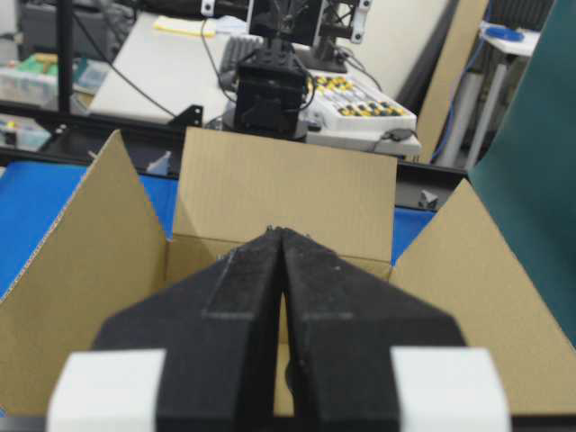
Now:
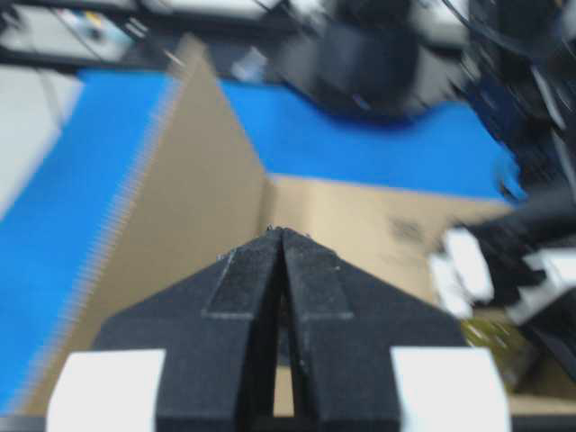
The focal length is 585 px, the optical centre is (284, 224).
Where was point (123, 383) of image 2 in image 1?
on the gripper
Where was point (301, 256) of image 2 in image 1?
on the gripper
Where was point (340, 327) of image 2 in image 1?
on the gripper
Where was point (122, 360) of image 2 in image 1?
on the gripper
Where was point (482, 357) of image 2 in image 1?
on the gripper
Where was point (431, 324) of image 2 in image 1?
on the gripper
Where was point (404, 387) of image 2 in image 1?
on the gripper
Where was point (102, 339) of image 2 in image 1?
on the gripper
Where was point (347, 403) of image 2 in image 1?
on the gripper
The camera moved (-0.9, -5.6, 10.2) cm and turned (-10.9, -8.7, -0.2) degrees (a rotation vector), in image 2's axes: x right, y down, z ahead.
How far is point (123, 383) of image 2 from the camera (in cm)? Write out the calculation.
Match in image 1: it moves with the camera, so can't triangulate
Depth ≈ 7.9 cm
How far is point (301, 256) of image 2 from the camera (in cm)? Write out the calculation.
Match in image 1: it moves with the camera, so can't triangulate
Depth ≈ 13.2 cm
